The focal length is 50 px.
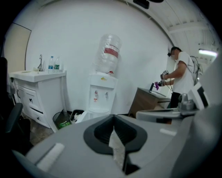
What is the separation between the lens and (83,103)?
0.75m

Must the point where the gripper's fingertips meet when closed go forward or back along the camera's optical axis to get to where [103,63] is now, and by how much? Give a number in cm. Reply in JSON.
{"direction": "forward", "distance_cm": 36.4}

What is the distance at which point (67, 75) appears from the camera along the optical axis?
0.57 m

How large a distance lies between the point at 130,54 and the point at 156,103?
0.81 metres

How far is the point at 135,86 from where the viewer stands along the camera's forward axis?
920mm

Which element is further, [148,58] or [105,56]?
[148,58]

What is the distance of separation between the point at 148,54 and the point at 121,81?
30.49 inches

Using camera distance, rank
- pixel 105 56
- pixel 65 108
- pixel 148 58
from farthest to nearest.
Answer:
pixel 148 58, pixel 65 108, pixel 105 56

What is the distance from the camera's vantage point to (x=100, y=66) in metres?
0.49

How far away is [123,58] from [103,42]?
15.22 inches

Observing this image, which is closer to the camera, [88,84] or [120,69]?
[88,84]

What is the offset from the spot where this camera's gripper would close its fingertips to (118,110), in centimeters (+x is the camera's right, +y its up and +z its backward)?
(12.5, -36.5, -88.1)

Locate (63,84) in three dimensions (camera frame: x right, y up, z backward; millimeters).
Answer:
(-681, 65, -588)

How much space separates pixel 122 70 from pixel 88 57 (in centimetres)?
51.7

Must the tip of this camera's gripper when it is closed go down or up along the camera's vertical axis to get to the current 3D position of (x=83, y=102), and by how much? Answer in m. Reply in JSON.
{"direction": "down", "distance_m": 0.151}

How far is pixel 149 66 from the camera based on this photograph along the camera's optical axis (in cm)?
86.2

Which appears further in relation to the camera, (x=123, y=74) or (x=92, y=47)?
(x=123, y=74)

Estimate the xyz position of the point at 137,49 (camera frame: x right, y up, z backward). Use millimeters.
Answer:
(445, 673, -699)

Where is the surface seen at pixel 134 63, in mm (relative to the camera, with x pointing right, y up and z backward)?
(383, 429, -768)

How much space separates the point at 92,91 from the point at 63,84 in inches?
19.92

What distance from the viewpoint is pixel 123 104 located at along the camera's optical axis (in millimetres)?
974

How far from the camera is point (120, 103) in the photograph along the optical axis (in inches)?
37.44

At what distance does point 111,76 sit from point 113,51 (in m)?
0.26

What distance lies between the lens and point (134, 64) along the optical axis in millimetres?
771

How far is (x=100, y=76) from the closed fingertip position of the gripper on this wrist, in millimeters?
397

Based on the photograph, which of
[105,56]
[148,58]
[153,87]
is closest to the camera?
[105,56]

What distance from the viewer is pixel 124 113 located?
108.5 centimetres
